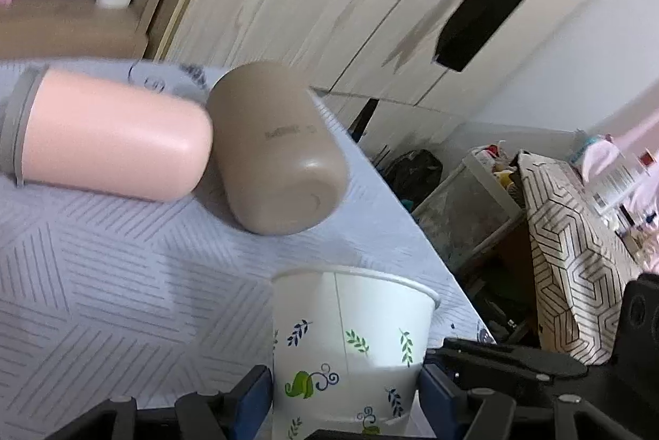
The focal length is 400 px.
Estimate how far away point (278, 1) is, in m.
0.494
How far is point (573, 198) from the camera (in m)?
0.629
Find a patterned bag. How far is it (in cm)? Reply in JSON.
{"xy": [572, 260], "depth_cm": 60.6}
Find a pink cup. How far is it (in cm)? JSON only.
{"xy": [112, 138], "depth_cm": 16.0}
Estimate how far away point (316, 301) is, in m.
0.126
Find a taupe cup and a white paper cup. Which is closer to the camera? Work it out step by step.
Taupe cup: pixel (278, 149), depth: about 19.9 cm
White paper cup: pixel (347, 357), depth: about 12.4 cm
Depths: 12.4 < 19.9
Answer: white paper cup
